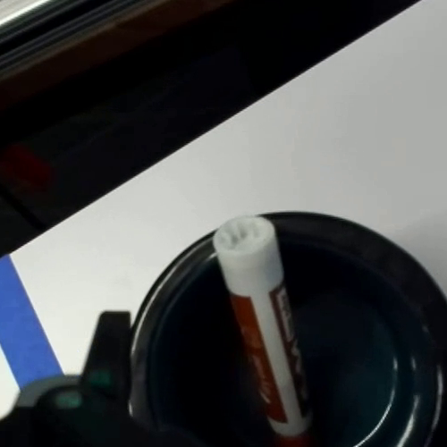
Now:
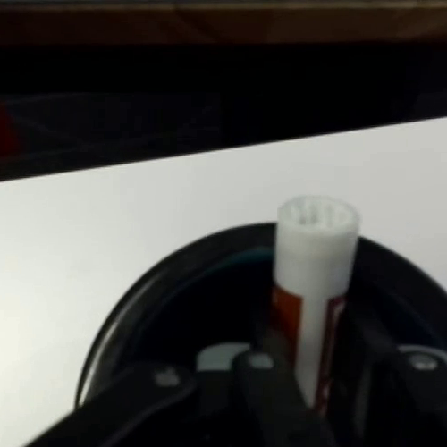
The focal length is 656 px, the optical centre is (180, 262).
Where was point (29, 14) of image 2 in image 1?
[5, 82]
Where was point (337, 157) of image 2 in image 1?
[294, 105]
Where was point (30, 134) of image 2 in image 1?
[71, 128]
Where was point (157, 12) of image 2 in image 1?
[104, 34]
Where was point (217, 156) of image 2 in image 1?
[194, 147]
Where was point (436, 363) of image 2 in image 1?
on the gripper
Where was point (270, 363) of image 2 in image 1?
on the gripper
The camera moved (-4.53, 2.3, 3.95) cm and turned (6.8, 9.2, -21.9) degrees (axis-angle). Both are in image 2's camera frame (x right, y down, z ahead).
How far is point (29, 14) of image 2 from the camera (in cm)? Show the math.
In image 1: (5, 82)
Lens distortion: small
Without the rotation = (5, 82) rotated by (-6.8, -9.2, 21.9) degrees = (-35, 83)
Shift in y = 83 - 14 = 69 px
Pixels from centre = 83 - 262 = -179 px
Depth = (focal length × move down - pixels from centre × move ahead) / shift = (656 × 2.3 - (-179) × 3.95) / 69 = (1508.8 - (-707.05)) / 69 = 2215.85 / 69 = 32.1 cm
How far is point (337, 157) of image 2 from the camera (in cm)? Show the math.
In image 1: (294, 105)
Lens distortion: small
Without the rotation = (294, 105) rotated by (-6.8, -9.2, 21.9) degrees = (223, 218)
Shift in x = 223 - 337 = -114 px
Pixels from centre = 223 - 180 = 43 px
Depth = (focal length × move right - pixels from centre × move ahead) / shift = (656 × (-4.53) - 43 × 3.95) / (-114) = (-2971.68 - 169.85) / (-114) = -3141.53 / (-114) = 27.6 cm
